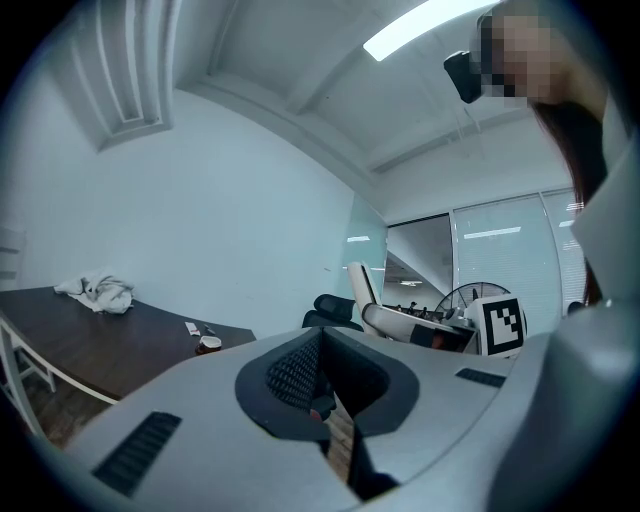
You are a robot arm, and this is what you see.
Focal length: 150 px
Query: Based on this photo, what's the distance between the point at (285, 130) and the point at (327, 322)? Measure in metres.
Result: 2.437 metres
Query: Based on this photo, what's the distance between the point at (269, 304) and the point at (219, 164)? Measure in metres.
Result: 1.309 metres
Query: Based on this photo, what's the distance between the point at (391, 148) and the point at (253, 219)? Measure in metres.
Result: 2.719 metres
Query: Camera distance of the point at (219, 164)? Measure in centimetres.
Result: 105.7 centimetres
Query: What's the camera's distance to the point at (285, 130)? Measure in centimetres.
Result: 173.8 centimetres
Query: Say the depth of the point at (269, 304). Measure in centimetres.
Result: 122.3 centimetres
